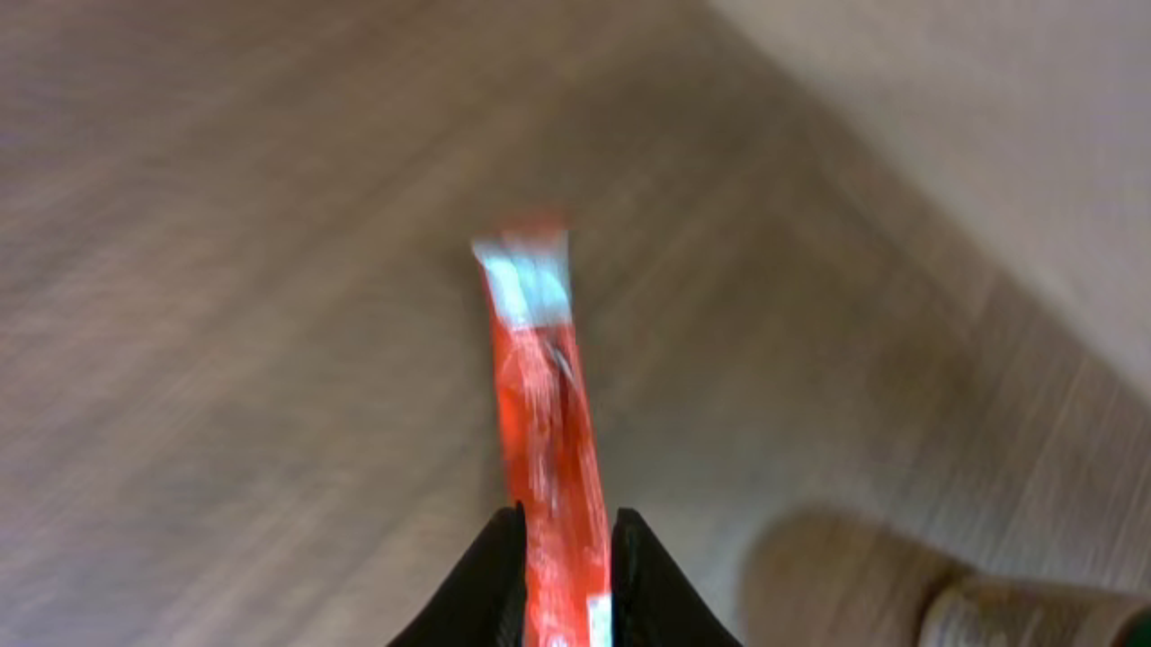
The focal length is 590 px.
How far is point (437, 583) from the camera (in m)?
0.165
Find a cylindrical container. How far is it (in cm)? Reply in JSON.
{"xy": [990, 611], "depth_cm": 19.2}
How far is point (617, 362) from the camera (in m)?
0.198
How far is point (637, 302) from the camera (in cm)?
20.6
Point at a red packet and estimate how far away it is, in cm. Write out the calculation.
Position in the image: (545, 416)
Opposite edges: (502, 445), (593, 434)
Size in pixels = √((593 − 502)² + (445 − 434)²) = 92 px
True size ≈ 2.8 cm
Depth = focal length × true size ÷ size in pixels = 590 × 2.8 ÷ 92 = 18.0 cm
